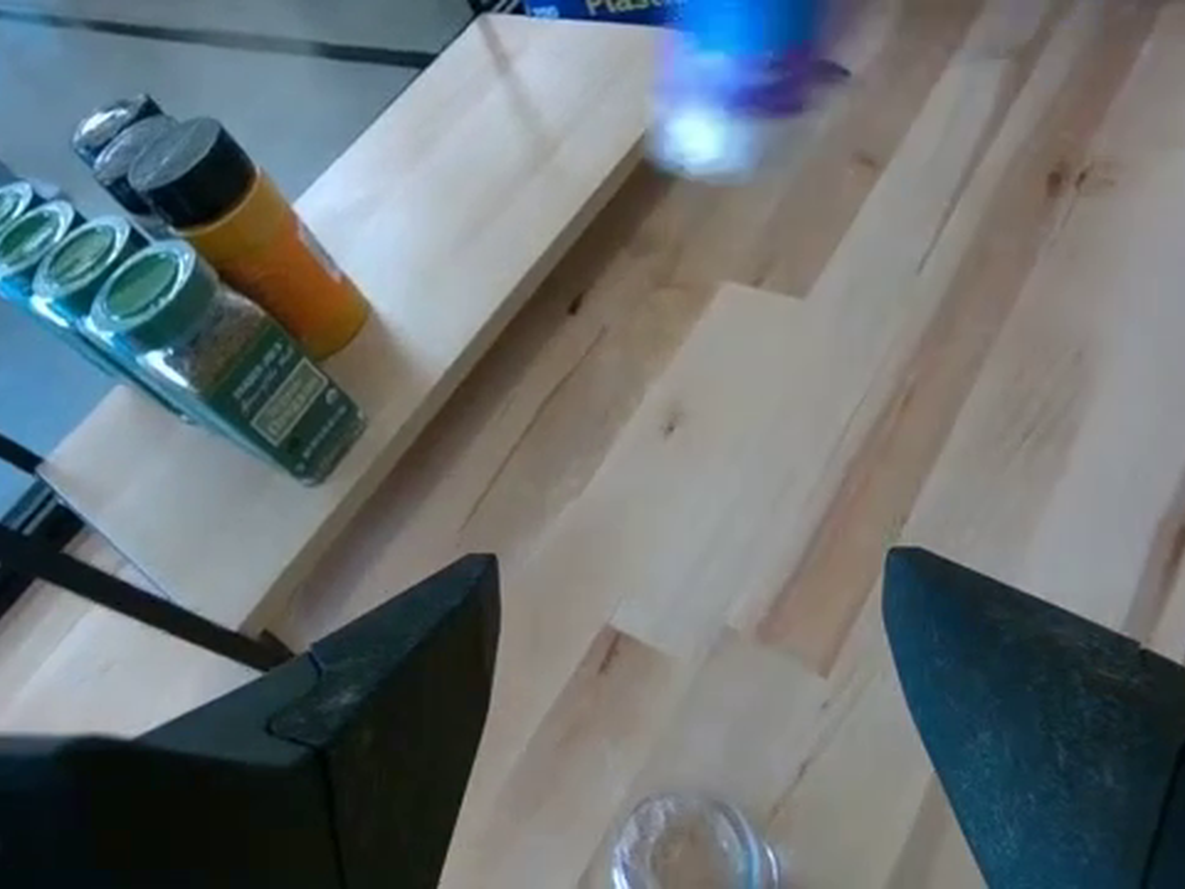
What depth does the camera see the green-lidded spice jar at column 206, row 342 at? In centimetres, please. 29.0 centimetres
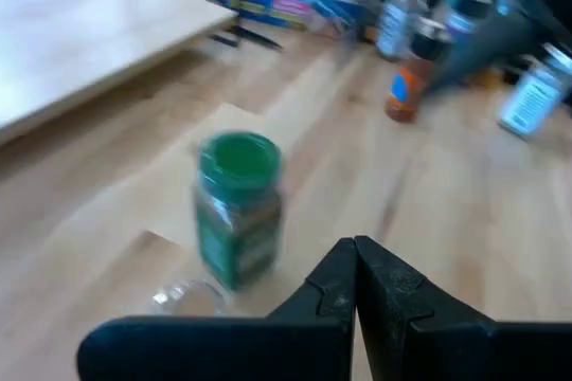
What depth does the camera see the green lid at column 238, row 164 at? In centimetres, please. 17.8 centimetres
